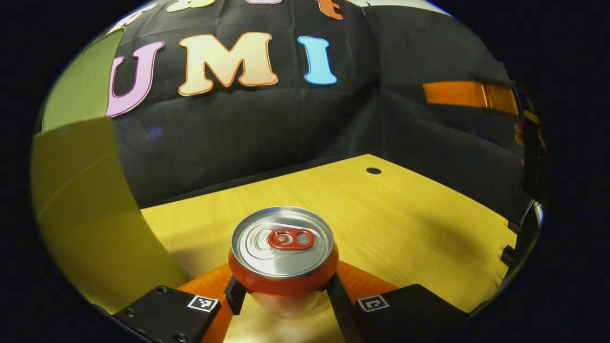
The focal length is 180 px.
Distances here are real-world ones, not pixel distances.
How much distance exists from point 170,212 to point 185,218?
0.237ft

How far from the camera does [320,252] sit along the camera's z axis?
3.31 inches

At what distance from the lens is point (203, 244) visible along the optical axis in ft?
0.861

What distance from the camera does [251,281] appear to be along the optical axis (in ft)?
0.238

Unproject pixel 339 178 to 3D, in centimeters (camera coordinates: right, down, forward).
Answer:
(10.6, 2.4, 51.6)

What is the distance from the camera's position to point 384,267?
0.216 metres

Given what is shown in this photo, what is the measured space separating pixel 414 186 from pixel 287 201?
384mm

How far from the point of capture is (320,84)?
0.598m

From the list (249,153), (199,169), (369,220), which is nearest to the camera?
(369,220)

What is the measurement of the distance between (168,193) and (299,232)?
0.612 m

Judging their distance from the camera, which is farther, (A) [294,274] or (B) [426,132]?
(B) [426,132]

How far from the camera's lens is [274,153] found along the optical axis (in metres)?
0.645

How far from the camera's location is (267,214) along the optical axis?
0.101 m

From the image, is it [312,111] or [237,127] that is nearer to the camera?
[237,127]

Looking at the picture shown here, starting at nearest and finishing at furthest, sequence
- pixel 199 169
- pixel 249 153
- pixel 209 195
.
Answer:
pixel 209 195 < pixel 199 169 < pixel 249 153

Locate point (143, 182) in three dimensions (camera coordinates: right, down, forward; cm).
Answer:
(-55.5, 3.9, 40.0)

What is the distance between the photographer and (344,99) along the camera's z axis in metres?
0.684

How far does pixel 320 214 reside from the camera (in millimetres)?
362

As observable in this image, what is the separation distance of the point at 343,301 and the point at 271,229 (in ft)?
0.216

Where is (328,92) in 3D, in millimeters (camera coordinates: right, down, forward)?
(101, -363, 631)

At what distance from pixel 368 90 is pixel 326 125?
0.326m

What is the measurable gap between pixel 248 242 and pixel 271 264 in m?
0.019

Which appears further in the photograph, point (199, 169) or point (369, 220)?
point (199, 169)
